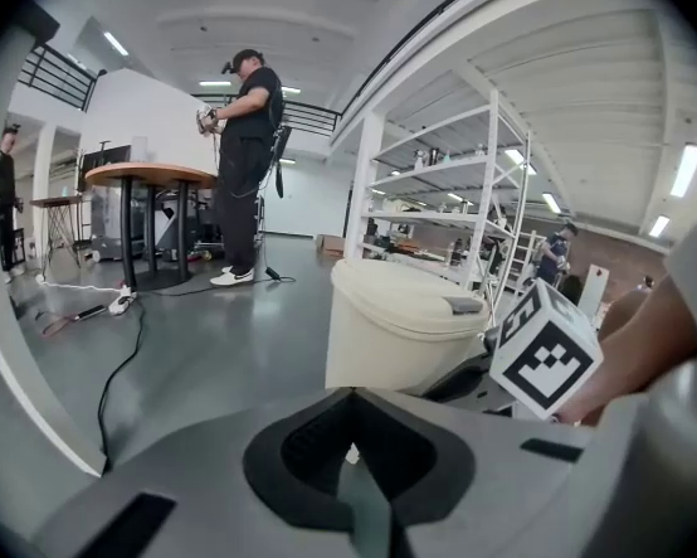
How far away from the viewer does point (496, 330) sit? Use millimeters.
165 millimeters

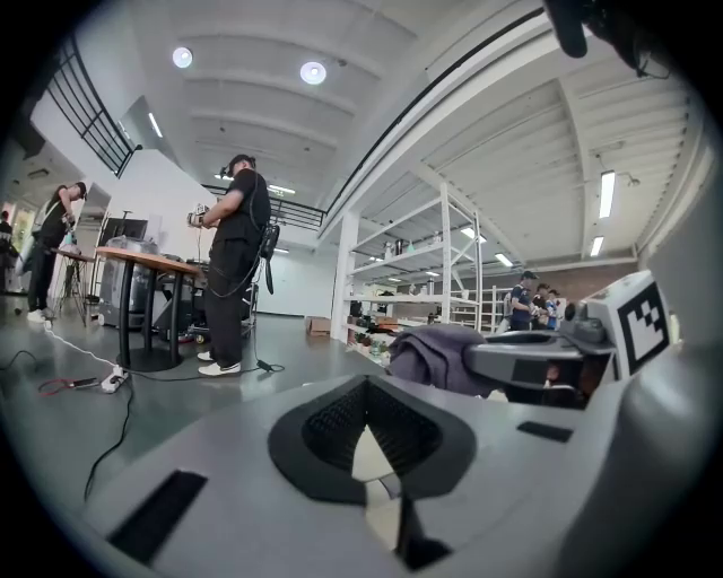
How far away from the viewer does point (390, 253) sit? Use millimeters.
2092 millimeters

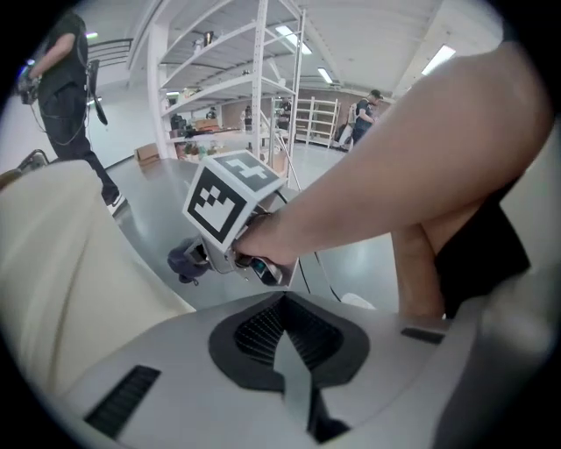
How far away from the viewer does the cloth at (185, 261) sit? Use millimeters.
194 millimeters

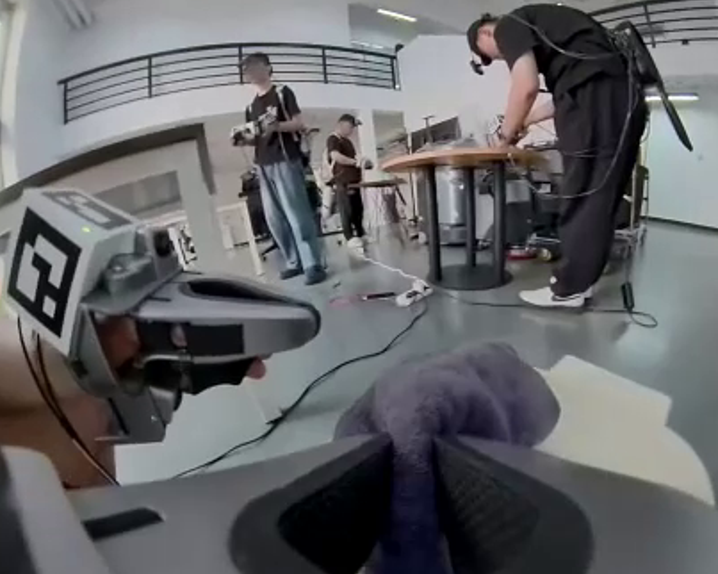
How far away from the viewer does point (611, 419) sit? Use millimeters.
117 millimeters

